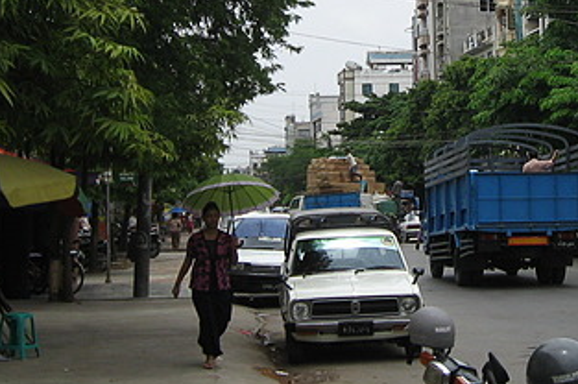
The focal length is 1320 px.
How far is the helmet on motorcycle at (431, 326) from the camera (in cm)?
648.0
